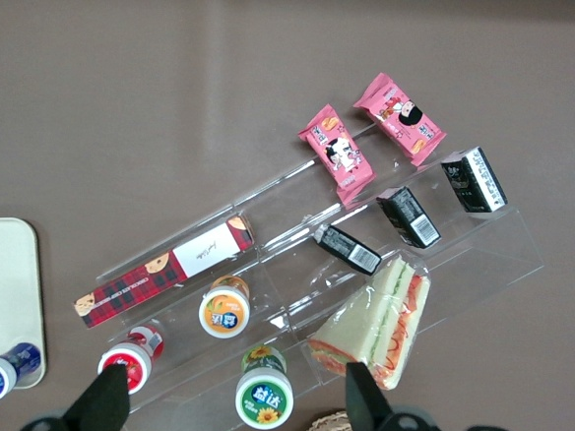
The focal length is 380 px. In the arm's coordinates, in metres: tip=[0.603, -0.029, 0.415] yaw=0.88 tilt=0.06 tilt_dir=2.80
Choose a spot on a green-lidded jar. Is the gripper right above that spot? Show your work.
Green-lidded jar: at (265, 399)
Where the gripper would land: (264, 250)
Error right in the image ≈ 0.003 m
Error up in the image ≈ -0.115 m
Image right, in the arm's axes = (cos(yaw), sin(yaw)) = (cos(0.88), sin(0.88)) = (0.637, 0.771)
Image up, in the arm's axes = (-sin(yaw), cos(yaw)) = (-0.771, 0.637)
Move = error right × image right + error up × image up = 0.003 × (0.637, 0.771) + (-0.115) × (-0.771, 0.637) = (0.091, -0.071) m
Target = tip + move = (0.603, -0.029) + (0.091, -0.071) = (0.694, -0.100) m
Distance to move = √(0.091² + (-0.071)²) = 0.115 m
Lined up (within 0.02 m)? 0.115 ≥ 0.02, so no
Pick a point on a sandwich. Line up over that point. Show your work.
Sandwich: at (378, 330)
Where the gripper would land: (264, 250)
Error right in the image ≈ 0.110 m
Error up in the image ≈ -0.052 m
Image right, in the arm's axes = (cos(yaw), sin(yaw)) = (cos(0.88), sin(0.88)) = (0.637, 0.771)
Image up, in the arm's axes = (-sin(yaw), cos(yaw)) = (-0.771, 0.637)
Move = error right × image right + error up × image up = 0.110 × (0.637, 0.771) + (-0.052) × (-0.771, 0.637) = (0.110, 0.052) m
Target = tip + move = (0.603, -0.029) + (0.110, 0.052) = (0.713, 0.023) m
Distance to move = √(0.110² + 0.052²) = 0.122 m
Lined up before the move (within 0.02 m)? 0.122 ≥ 0.02, so no
